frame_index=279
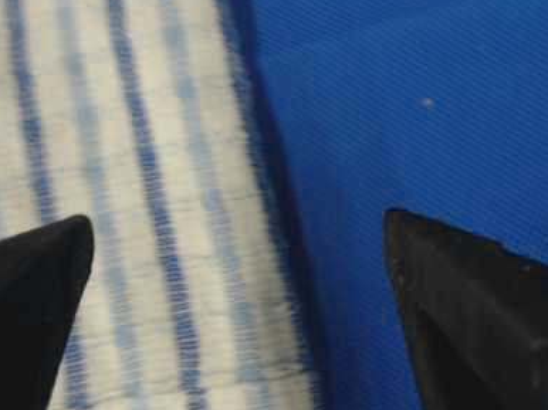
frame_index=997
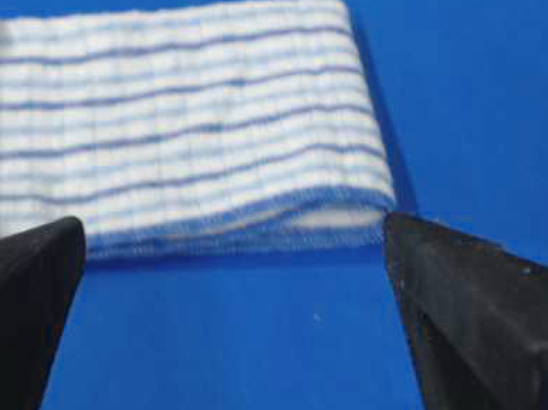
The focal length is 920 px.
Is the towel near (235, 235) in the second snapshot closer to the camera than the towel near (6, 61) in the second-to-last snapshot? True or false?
False.
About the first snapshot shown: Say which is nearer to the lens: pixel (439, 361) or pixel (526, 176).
Pixel (439, 361).
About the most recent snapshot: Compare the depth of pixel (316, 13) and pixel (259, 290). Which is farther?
Pixel (316, 13).
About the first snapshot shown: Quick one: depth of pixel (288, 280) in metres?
0.200m.
